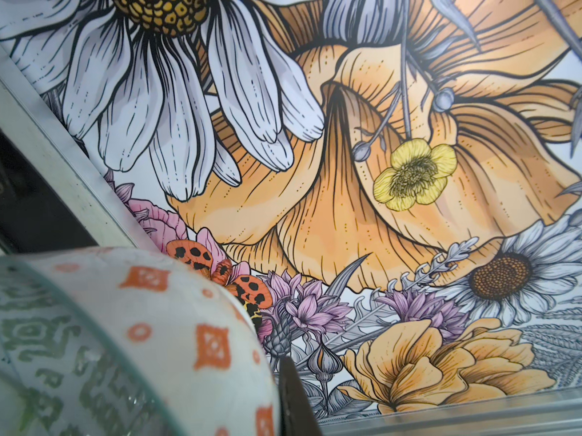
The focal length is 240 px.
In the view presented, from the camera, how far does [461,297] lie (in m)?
0.278

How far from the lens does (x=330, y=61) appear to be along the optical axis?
0.190 m

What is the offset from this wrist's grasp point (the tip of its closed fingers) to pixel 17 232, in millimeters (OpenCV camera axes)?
(-125, -49, 16)

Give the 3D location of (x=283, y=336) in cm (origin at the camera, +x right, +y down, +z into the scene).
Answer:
(-1.1, 14.6, 31.3)

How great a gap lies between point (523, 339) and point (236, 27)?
416 millimetres

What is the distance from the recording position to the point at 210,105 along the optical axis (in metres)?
0.202

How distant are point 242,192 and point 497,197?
22.5cm

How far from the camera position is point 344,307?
0.289 metres

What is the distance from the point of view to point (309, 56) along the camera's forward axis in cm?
18.9

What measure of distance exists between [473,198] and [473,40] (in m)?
0.114

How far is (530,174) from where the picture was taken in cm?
22.5

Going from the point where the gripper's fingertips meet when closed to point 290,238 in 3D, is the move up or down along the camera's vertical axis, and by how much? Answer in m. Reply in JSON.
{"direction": "up", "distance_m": 0.035}

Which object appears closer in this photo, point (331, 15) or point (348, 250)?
point (331, 15)

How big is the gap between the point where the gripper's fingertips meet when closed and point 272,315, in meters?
0.216

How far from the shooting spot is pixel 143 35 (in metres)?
0.182

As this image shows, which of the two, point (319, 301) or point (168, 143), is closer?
point (168, 143)

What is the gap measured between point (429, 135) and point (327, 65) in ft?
0.316

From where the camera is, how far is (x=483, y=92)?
0.201 metres

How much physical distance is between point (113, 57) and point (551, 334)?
0.505m

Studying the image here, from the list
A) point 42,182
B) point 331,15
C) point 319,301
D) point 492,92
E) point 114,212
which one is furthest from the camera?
point 319,301

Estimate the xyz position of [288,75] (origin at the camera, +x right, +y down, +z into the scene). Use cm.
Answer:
(-0.4, -10.2, 19.4)

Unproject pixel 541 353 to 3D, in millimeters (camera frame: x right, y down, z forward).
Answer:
(289, 148, 310)

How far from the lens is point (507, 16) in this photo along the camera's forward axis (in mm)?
184

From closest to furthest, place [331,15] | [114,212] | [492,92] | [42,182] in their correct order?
1. [42,182]
2. [331,15]
3. [492,92]
4. [114,212]

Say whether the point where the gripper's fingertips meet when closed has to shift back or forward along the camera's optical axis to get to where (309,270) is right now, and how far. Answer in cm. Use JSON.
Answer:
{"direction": "forward", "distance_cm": 17.8}

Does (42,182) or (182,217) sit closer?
(42,182)

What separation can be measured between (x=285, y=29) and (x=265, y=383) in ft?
0.673
